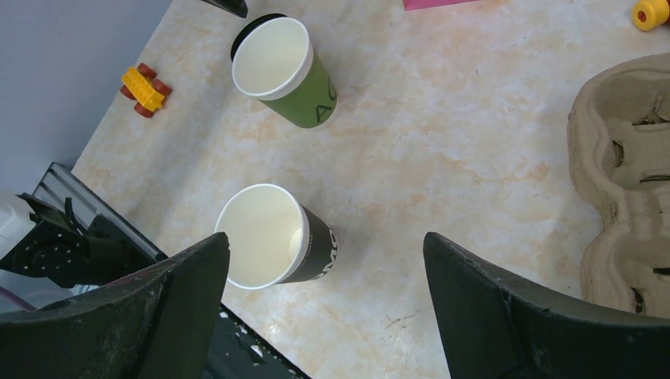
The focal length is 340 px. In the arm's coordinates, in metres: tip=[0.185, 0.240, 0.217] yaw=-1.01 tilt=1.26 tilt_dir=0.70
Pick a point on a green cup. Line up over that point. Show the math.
Green cup: at (296, 91)
Where the gripper would land: (415, 284)
Offset right in the picture ~ -0.080 m
Offset up in the picture ~ 0.177 m
Picture right, in the arm's axes = (cos(yaw), sin(yaw)) = (cos(-1.01), sin(-1.01)) = (0.532, -0.847)
Picture up, in the arm's axes = (-sin(yaw), cos(yaw)) = (0.847, 0.532)
Move = offset right * picture right + offset up * picture up = -0.080 * (0.532, -0.847) + 0.177 * (0.847, 0.532) = (0.107, 0.162) m
Target = tip + move = (0.185, 0.240) + (0.107, 0.162) = (0.292, 0.402) m
Length of the move = sqrt(0.107**2 + 0.162**2) = 0.194 m
Lined up before moving (within 0.02 m)? 0.194 >= 0.02, so no
